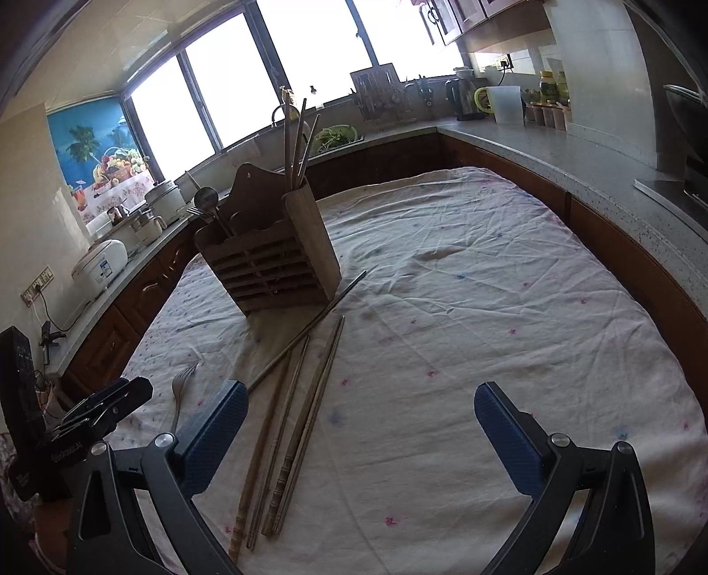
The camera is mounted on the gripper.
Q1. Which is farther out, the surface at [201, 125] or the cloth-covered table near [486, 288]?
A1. the surface at [201, 125]

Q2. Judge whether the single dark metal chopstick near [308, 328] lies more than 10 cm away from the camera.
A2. yes

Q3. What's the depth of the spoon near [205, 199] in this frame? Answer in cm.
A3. 30.3 cm

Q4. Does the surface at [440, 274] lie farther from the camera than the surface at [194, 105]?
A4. no

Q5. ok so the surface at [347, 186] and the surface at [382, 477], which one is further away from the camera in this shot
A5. the surface at [347, 186]

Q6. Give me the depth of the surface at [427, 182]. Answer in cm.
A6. 51.6 cm

